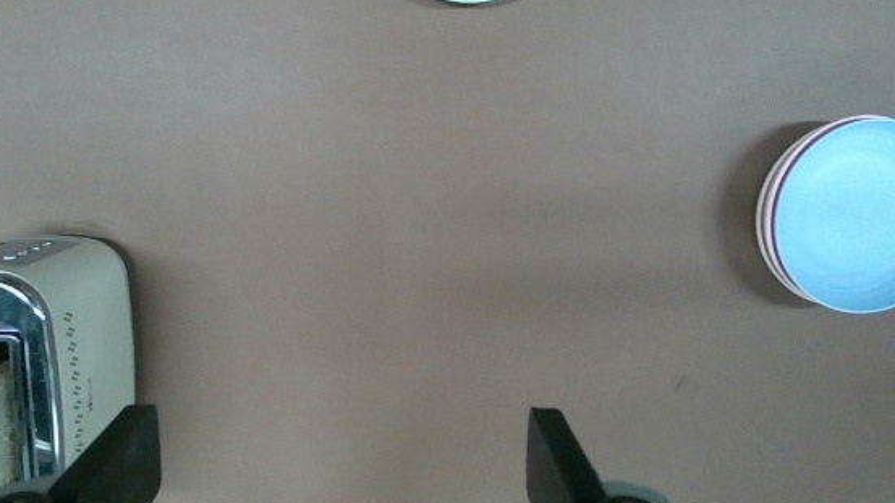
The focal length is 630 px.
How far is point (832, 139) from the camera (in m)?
0.63
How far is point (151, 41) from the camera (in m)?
0.64
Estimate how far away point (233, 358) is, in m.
0.68
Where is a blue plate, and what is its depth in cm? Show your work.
Pixel: (842, 215)
Edges: (834, 131), (834, 308)
Size in pixels = 308 - 131 = 177 px
Actual size ≈ 18.1 cm
Depth = focal length · actual size / size in pixels = 630 · 18.1 / 177 = 64.4 cm
